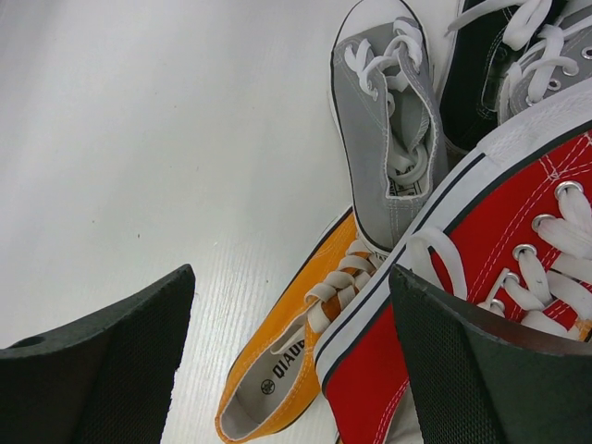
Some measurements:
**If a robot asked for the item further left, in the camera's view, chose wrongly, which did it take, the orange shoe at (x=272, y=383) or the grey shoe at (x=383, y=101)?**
the grey shoe

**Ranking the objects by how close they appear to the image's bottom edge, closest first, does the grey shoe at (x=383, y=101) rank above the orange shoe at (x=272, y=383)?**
no

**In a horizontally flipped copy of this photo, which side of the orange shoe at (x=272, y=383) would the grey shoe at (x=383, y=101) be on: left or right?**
left

